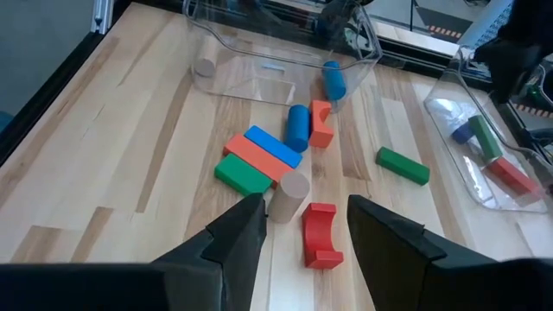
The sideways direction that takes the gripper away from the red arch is left.
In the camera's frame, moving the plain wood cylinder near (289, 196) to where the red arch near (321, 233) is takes 3.5 centimetres to the right, 4.5 centimetres down and 3.8 centimetres forward.
